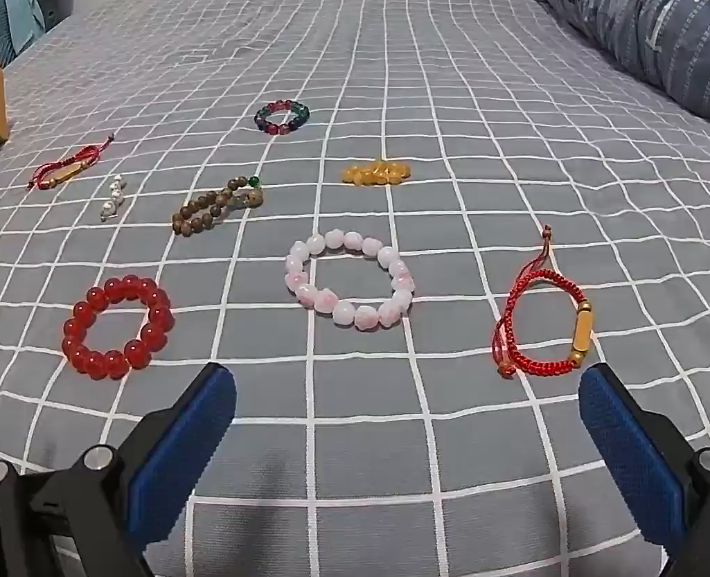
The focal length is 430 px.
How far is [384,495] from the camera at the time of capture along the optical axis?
0.15 m

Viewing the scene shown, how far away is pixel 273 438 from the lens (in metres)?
0.17

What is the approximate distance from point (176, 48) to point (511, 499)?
85.2cm

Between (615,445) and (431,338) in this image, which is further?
(431,338)

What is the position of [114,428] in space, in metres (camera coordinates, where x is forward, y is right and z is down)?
(0.173, -0.116, 0.068)

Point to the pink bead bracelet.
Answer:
[349, 289]

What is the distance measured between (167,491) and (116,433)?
4.90 inches

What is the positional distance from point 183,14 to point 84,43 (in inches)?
10.80

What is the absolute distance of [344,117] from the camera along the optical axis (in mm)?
391

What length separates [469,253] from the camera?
25.2 centimetres

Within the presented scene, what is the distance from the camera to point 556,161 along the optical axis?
32.4 centimetres

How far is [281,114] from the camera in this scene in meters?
0.41

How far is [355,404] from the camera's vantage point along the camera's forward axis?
0.18 meters

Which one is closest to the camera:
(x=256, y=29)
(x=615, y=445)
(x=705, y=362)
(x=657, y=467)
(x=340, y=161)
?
(x=657, y=467)

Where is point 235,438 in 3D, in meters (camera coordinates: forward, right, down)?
(0.172, -0.052, 0.065)

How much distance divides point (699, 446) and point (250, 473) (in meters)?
0.21

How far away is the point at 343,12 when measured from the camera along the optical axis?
770 mm

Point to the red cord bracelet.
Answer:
(544,323)

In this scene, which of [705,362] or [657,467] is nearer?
[657,467]
